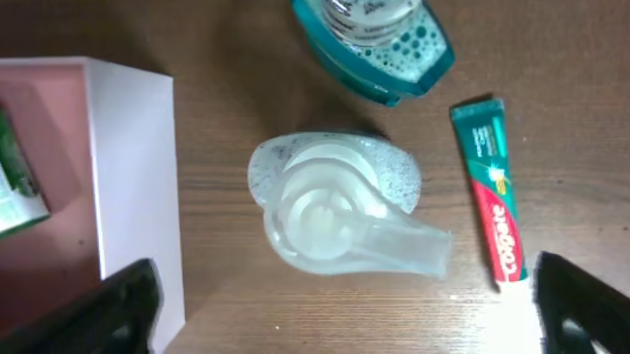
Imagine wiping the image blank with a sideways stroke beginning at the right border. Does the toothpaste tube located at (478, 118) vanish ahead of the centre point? yes
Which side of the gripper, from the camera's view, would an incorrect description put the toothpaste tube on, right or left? left
